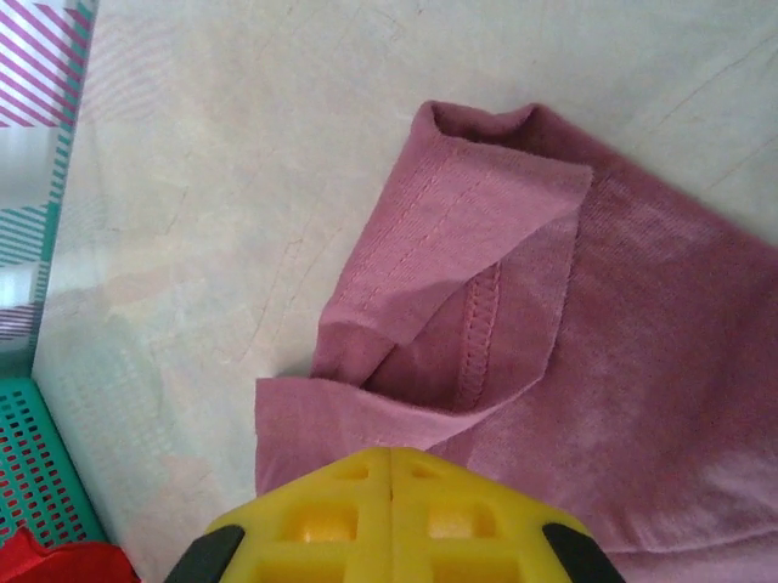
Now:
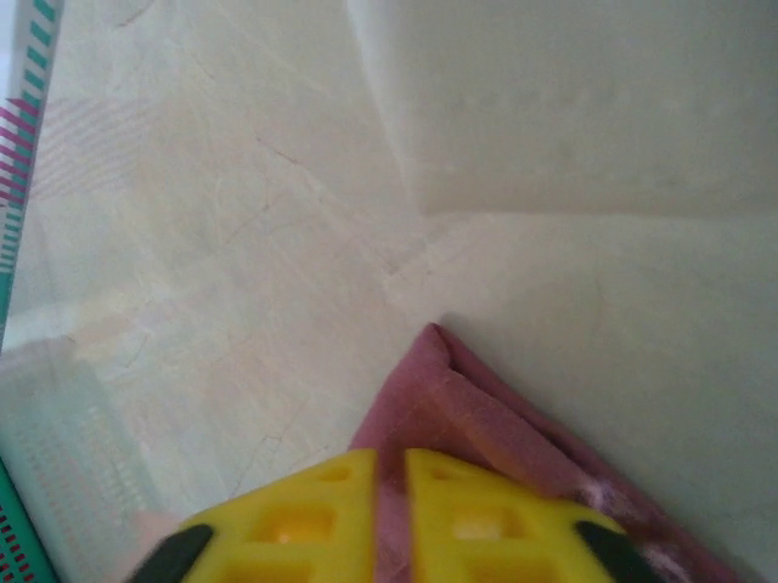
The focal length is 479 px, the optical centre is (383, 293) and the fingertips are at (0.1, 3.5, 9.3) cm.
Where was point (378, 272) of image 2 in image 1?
[380, 31]
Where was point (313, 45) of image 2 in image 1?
out of view
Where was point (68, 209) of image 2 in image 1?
[115, 135]
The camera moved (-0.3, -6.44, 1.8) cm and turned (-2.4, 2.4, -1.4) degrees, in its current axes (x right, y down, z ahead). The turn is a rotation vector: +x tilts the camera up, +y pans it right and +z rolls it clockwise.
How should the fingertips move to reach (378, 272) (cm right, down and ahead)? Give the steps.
Match in image 1: (380, 31)
Lens distortion: small
Without the rotation = (380, 31) rotated by (2.4, -2.4, 1.4) degrees = (366, 4)
Disparity in y = 4 − 272 = -268 px
Pixels from centre = 4 − 293 = -289 px
Depth = (focal length × move down − pixels from centre × move ahead) ÷ disparity = (479 × (-6.44) − (-289) × 1.8) ÷ (-268) = (-3084.76 − (-520.2)) ÷ (-268) = -2564.56 ÷ (-268) = 9.6 cm
Right of the camera = (x − centre x) × depth ÷ focal length = (378 − 383) × 9.6 ÷ 479 = -0.1 cm
Down from the camera = (y − centre y) × depth ÷ focal length = (272 − 293) × 9.6 ÷ 479 = -0.4 cm
From the fingertips = (right, down, depth) − fingertips = (-0.1, -0.4, 9.6) − (0.1, 3.5, 9.3) = (-0.2, -3.9, 0.3) cm
Would the fingertips close on that exact spot? no
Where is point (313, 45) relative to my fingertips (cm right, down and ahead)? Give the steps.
Match in image 1: out of view, so can't triangulate
Depth ≈ 8.8 cm
Right of the camera = (x − centre x) × depth ÷ focal length = (313 − 383) × 8.8 ÷ 479 = -1.3 cm
Down from the camera = (y − centre y) × depth ÷ focal length = (45 − 293) × 8.8 ÷ 479 = -4.6 cm
From the fingertips = (right, down, depth) − fingertips = (-1.3, -4.6, 8.8) − (0.1, 3.5, 9.3) = (-1.4, -8.1, -0.5) cm
Would the fingertips close on that exact spot? no
